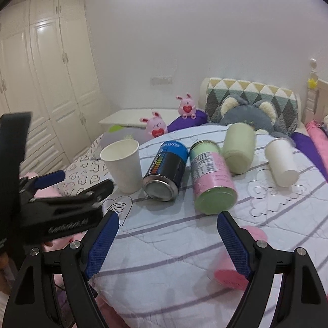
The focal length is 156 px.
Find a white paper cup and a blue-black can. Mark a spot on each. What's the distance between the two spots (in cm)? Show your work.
White paper cup: at (123, 167), depth ≈ 25.6 cm
Blue-black can: at (166, 172), depth ≈ 25.3 cm
Offset across the image ≈ 7.3 cm
Depth offset = 25.6 − 25.3 = 0.3 cm
Straight-line distance = √(offset across the image² + depth offset²) = √(7.3² + 0.3²) = 7.3 cm
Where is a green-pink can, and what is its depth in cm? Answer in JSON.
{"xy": [211, 176], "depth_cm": 22.2}
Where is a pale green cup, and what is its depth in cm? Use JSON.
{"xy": [239, 149], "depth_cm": 27.8}
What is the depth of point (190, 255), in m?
0.195
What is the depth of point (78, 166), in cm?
123.3
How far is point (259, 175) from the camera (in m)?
0.291
